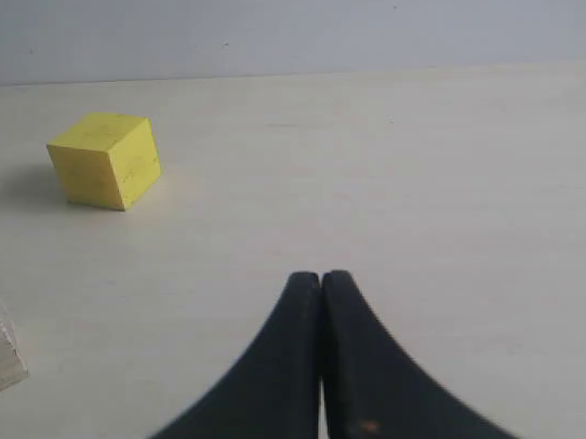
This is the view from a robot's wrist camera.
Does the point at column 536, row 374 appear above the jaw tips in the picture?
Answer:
No.
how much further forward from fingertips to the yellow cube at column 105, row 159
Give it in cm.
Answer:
31.2 cm.
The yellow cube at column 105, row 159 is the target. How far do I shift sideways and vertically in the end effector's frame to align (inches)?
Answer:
6.6 in left / 3.0 in down.
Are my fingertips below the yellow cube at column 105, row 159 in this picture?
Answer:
Yes.
